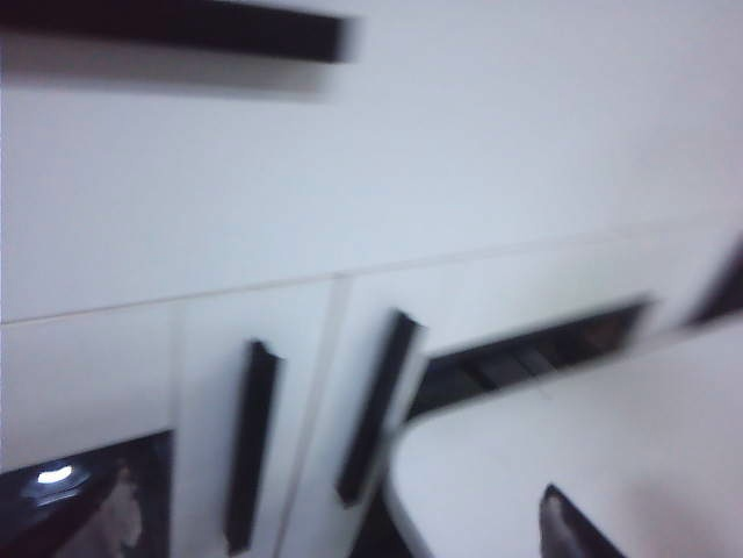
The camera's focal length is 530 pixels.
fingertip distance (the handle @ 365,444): 0.213 m
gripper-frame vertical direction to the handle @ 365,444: down
